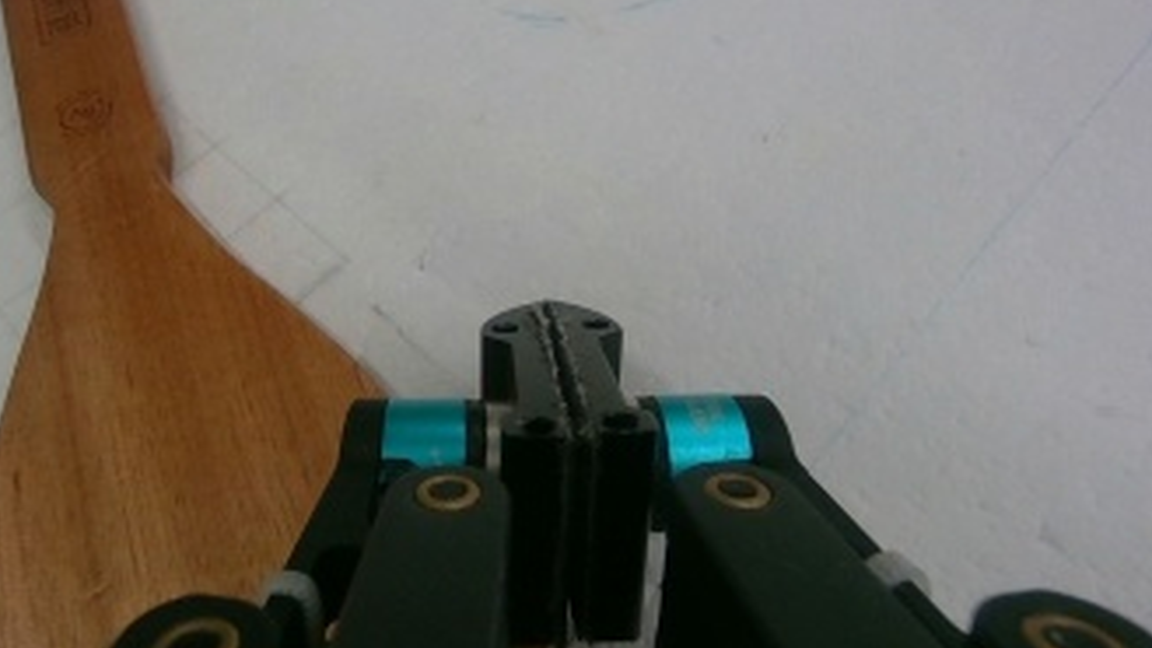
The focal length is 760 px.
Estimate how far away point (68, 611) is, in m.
0.099
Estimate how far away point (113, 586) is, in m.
0.099
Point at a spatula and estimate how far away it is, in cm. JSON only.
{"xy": [141, 446], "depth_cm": 11.1}
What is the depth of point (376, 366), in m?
0.118
